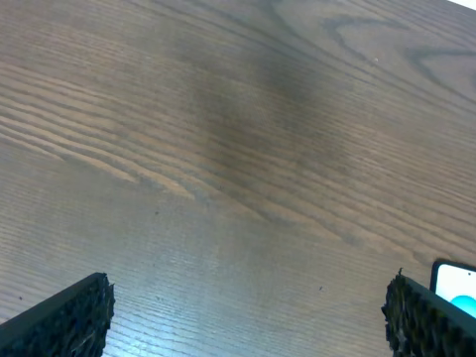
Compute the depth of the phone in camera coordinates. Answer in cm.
34.1
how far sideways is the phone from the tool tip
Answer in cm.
right 22.8
